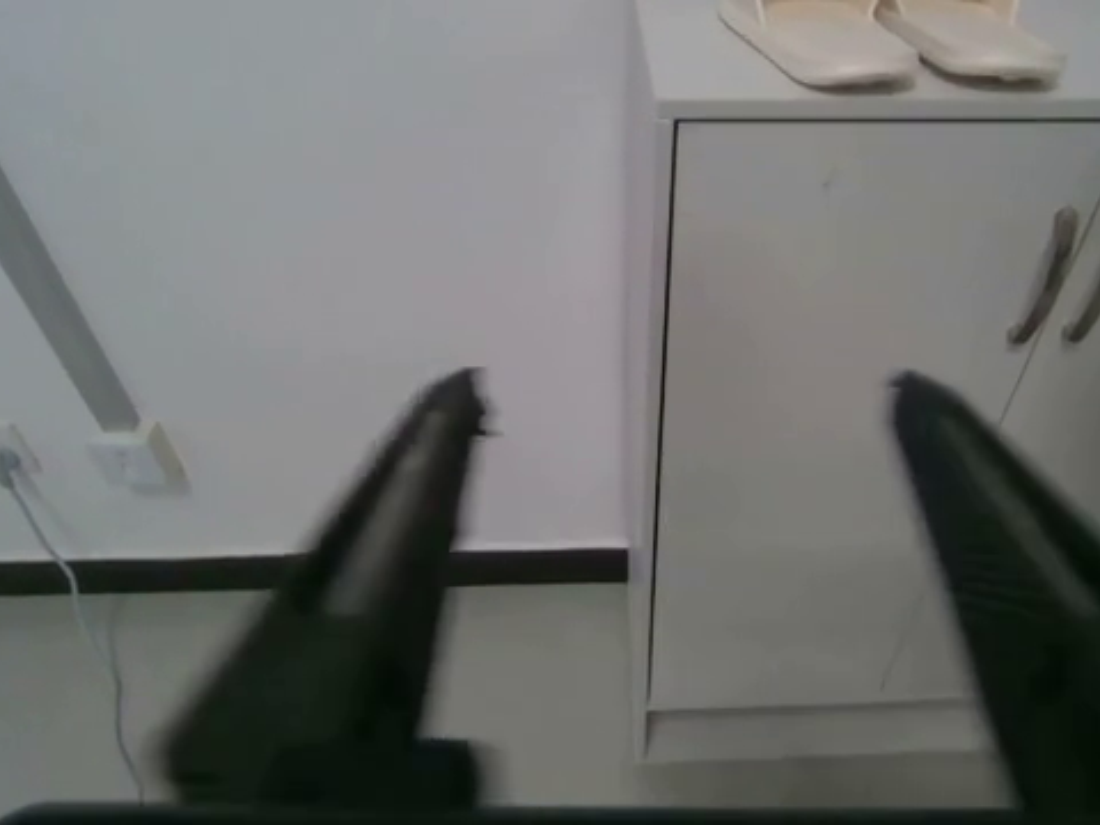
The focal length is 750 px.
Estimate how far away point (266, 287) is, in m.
0.643
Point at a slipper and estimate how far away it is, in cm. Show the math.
Pixel: (949, 46)
Endpoints: (893, 34), (1044, 42)
Size in pixels = √((1044 − 893)² + (42 − 34)²) = 151 px
Real size ≈ 7.2 cm
Distance = focal length × real size / size in pixels = 750 × 7.2 / 151 = 35.8 cm
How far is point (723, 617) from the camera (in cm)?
59.9
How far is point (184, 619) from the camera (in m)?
0.856
